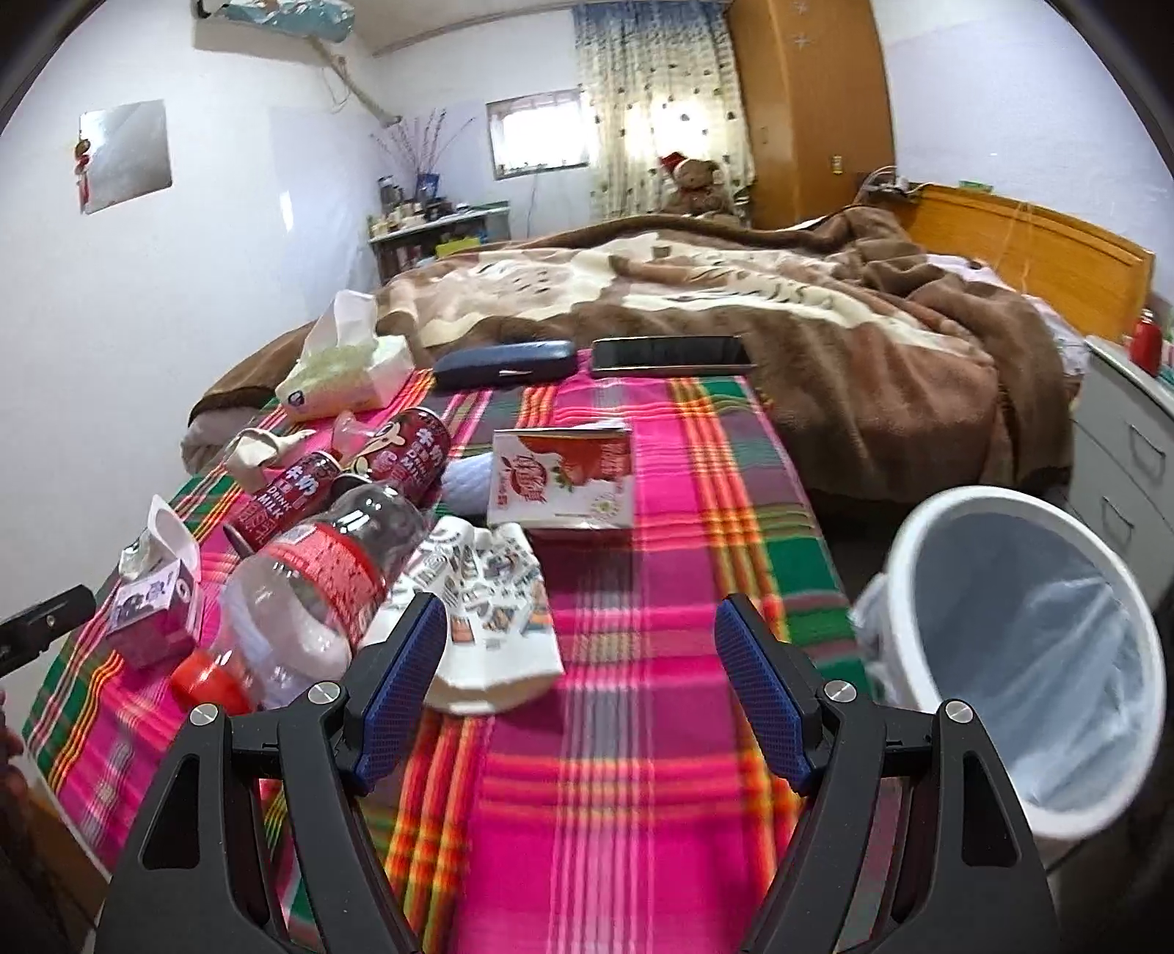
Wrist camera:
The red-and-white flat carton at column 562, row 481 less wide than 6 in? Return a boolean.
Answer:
true
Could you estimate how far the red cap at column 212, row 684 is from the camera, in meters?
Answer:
approximately 0.094 m
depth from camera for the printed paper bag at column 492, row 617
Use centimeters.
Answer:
approximately 18.5 cm
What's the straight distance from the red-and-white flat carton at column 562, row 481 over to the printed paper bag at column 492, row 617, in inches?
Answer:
approximately 2.8 in
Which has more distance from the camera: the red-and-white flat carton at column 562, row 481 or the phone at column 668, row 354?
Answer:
the phone
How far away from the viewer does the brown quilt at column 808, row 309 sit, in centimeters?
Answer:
approximately 62.0 cm
